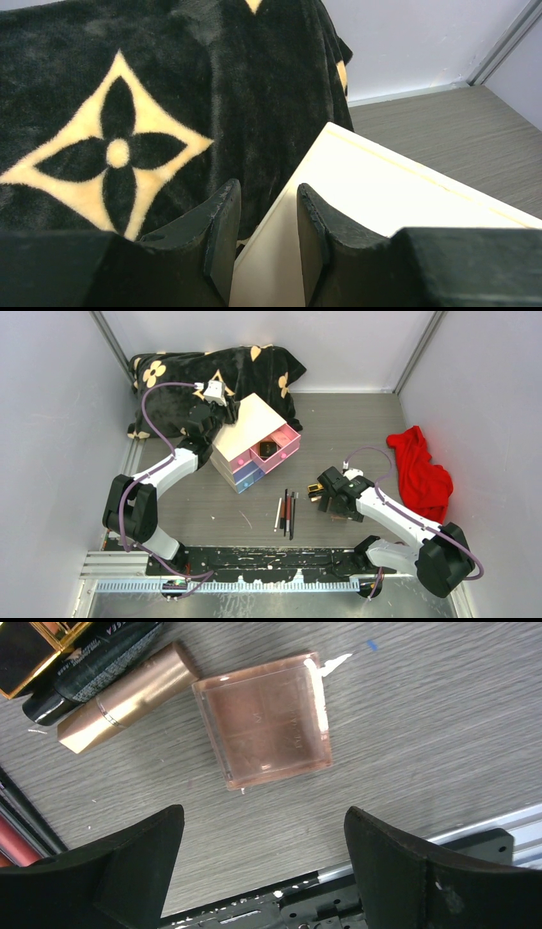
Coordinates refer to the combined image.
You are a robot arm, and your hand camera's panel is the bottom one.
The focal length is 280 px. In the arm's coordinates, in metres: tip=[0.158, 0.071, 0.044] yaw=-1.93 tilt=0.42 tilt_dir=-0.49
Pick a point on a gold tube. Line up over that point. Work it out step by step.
Gold tube: at (127, 697)
Going straight down, the gripper lands at: (260, 787)
Gap right in the picture ≈ -0.065 m
Gap up in the picture ≈ 0.059 m
Picture right, in the arm's axes = (cos(yaw), sin(yaw)) = (cos(-1.93), sin(-1.93)) = (-0.352, -0.936)
Picture up, in the arm's axes = (-sin(yaw), cos(yaw)) = (0.936, -0.352)
Move = gap right * picture right + gap up * picture up = -0.065 * (-0.352, -0.936) + 0.059 * (0.936, -0.352) = (0.078, 0.040) m
Goal = tip + move = (0.158, 0.071) + (0.078, 0.040) = (0.236, 0.111) m
Length of the move = sqrt(0.078^2 + 0.040^2) = 0.088 m
Already lined up (within 0.02 m)? 0.088 >= 0.02, so no
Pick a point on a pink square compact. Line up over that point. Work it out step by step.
Pink square compact: at (263, 719)
Going straight down, the gripper lands at: (260, 787)
Gap right in the picture ≈ 0.003 m
Gap up in the picture ≈ 0.044 m
Picture right, in the arm's axes = (cos(yaw), sin(yaw)) = (cos(-1.93), sin(-1.93)) = (-0.352, -0.936)
Picture up, in the arm's axes = (-sin(yaw), cos(yaw)) = (0.936, -0.352)
Move = gap right * picture right + gap up * picture up = 0.003 * (-0.352, -0.936) + 0.044 * (0.936, -0.352) = (0.040, -0.018) m
Goal = tip + move = (0.158, 0.071) + (0.040, -0.018) = (0.198, 0.053) m
Length of the move = sqrt(0.040^2 + (-0.018)^2) = 0.044 m
Already lined up (within 0.02 m)? 0.044 >= 0.02, so no
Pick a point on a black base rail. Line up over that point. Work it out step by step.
Black base rail: at (320, 903)
Going straight down, the gripper lands at: (260, 787)
Gap right in the picture ≈ 0.050 m
Gap up in the picture ≈ -0.120 m
Picture right, in the arm's axes = (cos(yaw), sin(yaw)) = (cos(-1.93), sin(-1.93)) = (-0.352, -0.936)
Picture up, in the arm's axes = (-sin(yaw), cos(yaw)) = (0.936, -0.352)
Move = gap right * picture right + gap up * picture up = 0.050 * (-0.352, -0.936) + (-0.120) * (0.936, -0.352) = (-0.130, -0.005) m
Goal = tip + move = (0.158, 0.071) + (-0.130, -0.005) = (0.028, 0.066) m
Length of the move = sqrt((-0.130)^2 + (-0.005)^2) = 0.130 m
Already lined up (within 0.02 m)? 0.130 >= 0.02, so no
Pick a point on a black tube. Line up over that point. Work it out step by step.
Black tube: at (95, 670)
Going straight down, the gripper lands at: (260, 787)
Gap right in the picture ≈ -0.076 m
Gap up in the picture ≈ 0.072 m
Picture right, in the arm's axes = (cos(yaw), sin(yaw)) = (cos(-1.93), sin(-1.93)) = (-0.352, -0.936)
Picture up, in the arm's axes = (-sin(yaw), cos(yaw)) = (0.936, -0.352)
Move = gap right * picture right + gap up * picture up = -0.076 * (-0.352, -0.936) + 0.072 * (0.936, -0.352) = (0.094, 0.046) m
Goal = tip + move = (0.158, 0.071) + (0.094, 0.046) = (0.252, 0.117) m
Length of the move = sqrt(0.094^2 + 0.046^2) = 0.105 m
Already lined up (within 0.02 m)? 0.105 >= 0.02, so no
